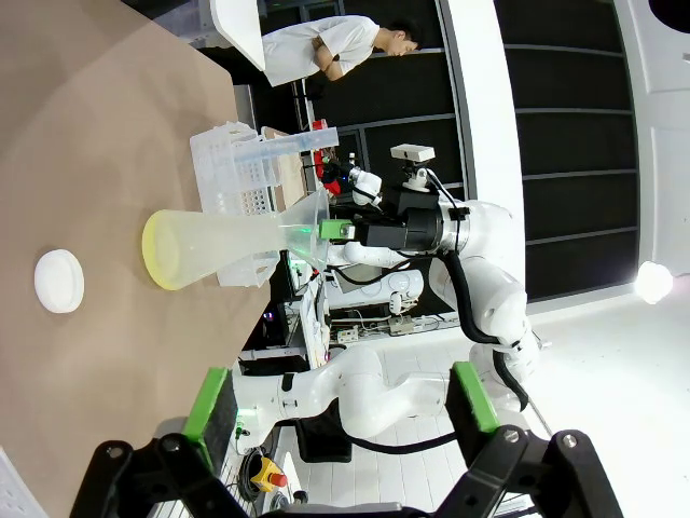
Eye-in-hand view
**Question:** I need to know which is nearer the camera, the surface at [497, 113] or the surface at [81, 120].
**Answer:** surface at [81, 120]

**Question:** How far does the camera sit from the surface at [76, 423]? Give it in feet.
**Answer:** 0.8

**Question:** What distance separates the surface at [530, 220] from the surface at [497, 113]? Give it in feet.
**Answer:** 4.7

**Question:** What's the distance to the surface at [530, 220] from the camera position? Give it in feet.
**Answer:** 14.8

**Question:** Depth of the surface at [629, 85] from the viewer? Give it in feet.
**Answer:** 12.8

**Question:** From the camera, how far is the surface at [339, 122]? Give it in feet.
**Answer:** 13.6

